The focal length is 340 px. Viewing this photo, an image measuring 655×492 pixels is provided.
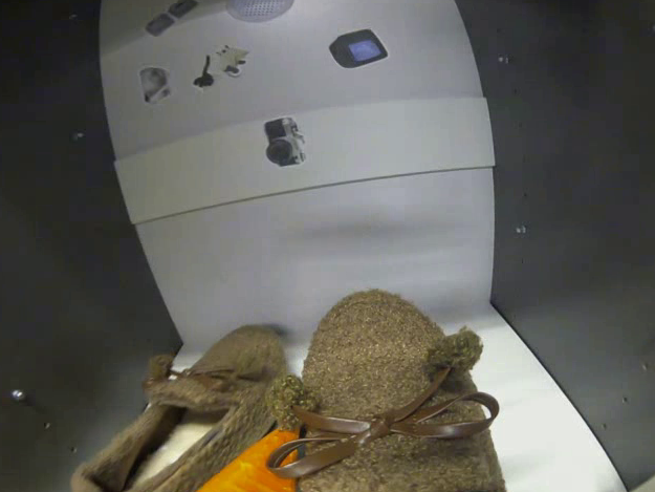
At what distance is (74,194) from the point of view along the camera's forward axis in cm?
20.4

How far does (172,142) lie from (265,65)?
107 millimetres

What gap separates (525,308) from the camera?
0.243 metres

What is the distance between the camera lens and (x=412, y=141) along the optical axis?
10.35 inches

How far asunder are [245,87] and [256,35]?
0.058 metres

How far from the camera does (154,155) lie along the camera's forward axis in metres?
0.262

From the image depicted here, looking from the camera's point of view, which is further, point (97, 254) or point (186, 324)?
point (186, 324)

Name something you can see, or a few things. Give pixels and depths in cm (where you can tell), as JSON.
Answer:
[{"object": "smooth brown leather bow", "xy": [383, 428]}, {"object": "pale back panel", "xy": [304, 242], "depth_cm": 29.2}]

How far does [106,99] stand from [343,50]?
0.214 m

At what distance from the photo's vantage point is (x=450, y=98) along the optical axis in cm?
24.9

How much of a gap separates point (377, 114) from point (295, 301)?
0.202m

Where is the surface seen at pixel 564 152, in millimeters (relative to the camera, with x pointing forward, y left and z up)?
(164, -143, 69)

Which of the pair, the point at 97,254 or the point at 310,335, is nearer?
the point at 97,254

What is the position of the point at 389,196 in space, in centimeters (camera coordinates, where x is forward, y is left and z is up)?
(27.9, -5.1, 4.7)

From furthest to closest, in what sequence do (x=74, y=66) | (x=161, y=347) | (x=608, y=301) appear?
1. (x=161, y=347)
2. (x=74, y=66)
3. (x=608, y=301)

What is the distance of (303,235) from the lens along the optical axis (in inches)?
11.44

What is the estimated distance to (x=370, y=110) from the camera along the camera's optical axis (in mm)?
255

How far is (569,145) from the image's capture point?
0.156 meters
